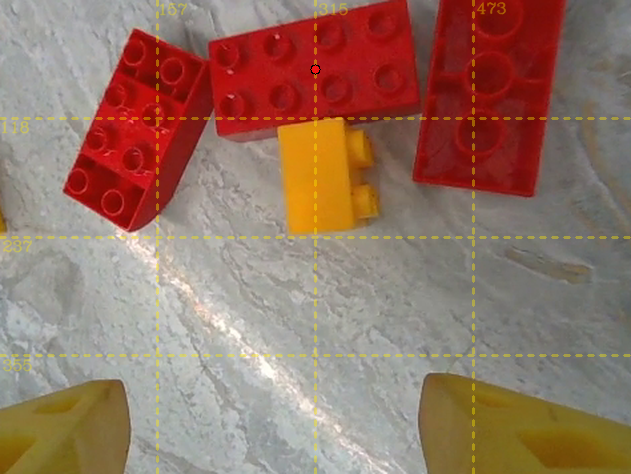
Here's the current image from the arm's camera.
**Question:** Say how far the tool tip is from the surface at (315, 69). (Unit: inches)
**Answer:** about 4.0 inches

